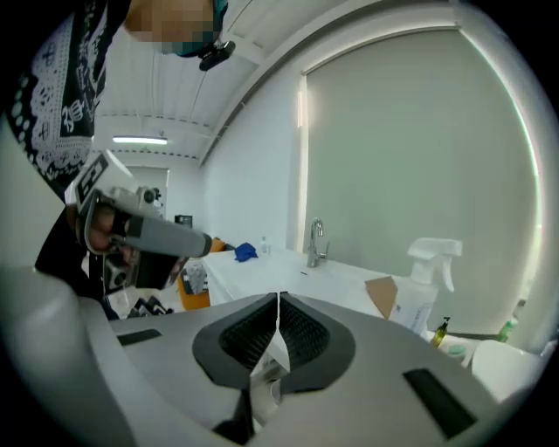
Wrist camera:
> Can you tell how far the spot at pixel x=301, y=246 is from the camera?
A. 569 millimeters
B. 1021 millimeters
B.
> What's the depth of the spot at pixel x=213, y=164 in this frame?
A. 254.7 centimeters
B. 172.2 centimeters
A.
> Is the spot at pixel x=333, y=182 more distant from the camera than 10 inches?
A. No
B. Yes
B.
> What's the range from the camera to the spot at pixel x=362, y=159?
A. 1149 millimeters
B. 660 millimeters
B.
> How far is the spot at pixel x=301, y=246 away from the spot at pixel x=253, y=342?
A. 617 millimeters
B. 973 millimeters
B.
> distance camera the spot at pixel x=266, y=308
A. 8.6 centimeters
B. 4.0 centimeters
A.
